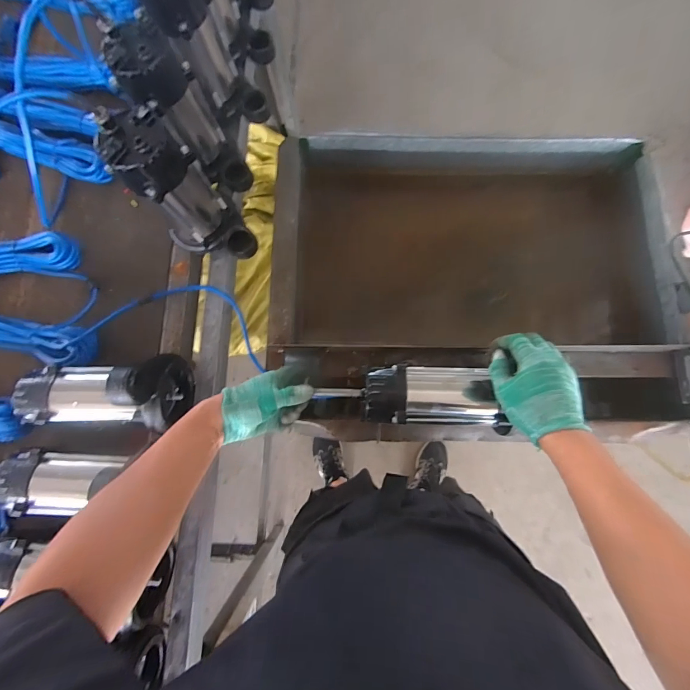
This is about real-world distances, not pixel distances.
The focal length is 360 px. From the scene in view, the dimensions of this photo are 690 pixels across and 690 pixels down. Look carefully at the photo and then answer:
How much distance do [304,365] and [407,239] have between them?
16.45 inches

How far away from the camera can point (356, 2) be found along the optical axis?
5.027ft

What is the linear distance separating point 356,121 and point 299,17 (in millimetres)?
476

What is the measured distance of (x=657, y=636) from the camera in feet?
0.985

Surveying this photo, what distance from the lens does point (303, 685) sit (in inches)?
7.75

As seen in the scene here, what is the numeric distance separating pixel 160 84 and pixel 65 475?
0.562 meters

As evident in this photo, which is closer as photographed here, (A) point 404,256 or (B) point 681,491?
(A) point 404,256

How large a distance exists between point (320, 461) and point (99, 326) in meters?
0.868

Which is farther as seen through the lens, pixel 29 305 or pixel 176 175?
pixel 29 305

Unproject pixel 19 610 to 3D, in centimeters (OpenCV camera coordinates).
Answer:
(-24.2, 19.7, 28.0)

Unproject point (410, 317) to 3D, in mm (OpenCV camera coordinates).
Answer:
(152, -63, 825)

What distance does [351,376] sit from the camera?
62.1cm

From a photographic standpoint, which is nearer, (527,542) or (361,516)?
(361,516)

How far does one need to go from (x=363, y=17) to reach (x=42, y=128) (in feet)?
5.087

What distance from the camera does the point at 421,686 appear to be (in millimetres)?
203

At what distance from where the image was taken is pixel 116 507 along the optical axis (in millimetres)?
360

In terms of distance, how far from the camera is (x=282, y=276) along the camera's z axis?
652 millimetres

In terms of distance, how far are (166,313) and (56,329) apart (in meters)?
0.159

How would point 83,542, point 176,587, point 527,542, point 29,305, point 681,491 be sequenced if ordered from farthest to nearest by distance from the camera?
1. point 681,491
2. point 527,542
3. point 29,305
4. point 176,587
5. point 83,542

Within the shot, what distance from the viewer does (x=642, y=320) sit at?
0.695 meters

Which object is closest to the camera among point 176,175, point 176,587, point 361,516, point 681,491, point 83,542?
point 83,542

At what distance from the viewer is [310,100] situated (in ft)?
5.614

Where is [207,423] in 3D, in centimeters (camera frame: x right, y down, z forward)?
(-17.2, 9.8, 46.1)
